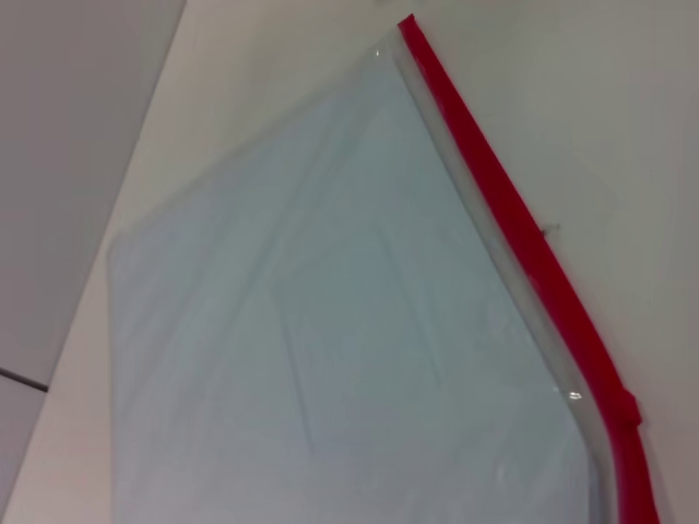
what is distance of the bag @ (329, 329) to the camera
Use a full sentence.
The bag @ (329, 329) sits 26 centimetres from the camera.
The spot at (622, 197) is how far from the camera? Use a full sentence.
The depth of the spot at (622, 197) is 22 centimetres.
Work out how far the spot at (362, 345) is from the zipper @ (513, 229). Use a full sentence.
From the spot at (362, 345) to the zipper @ (513, 229) it is 7 centimetres.
